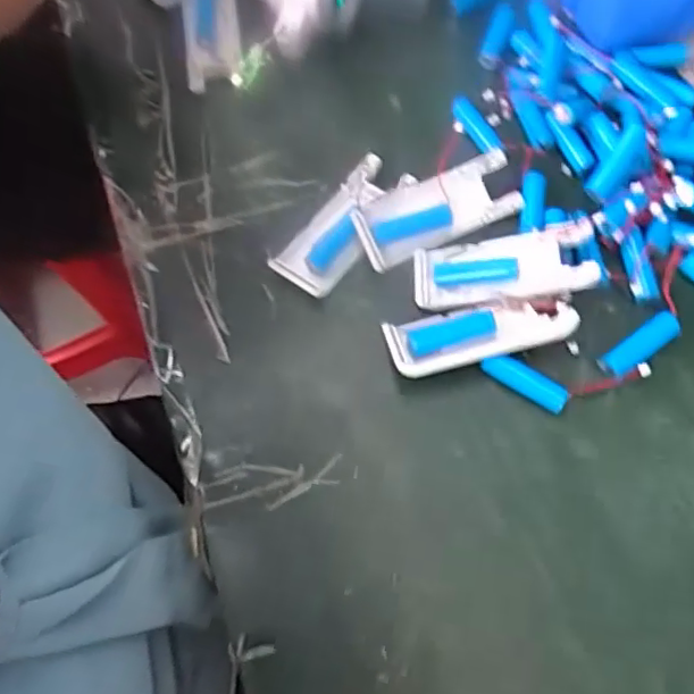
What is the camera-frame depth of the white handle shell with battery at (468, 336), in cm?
37.2
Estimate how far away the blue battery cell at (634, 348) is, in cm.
37.3
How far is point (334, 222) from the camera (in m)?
0.400
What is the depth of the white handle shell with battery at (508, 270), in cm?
38.4
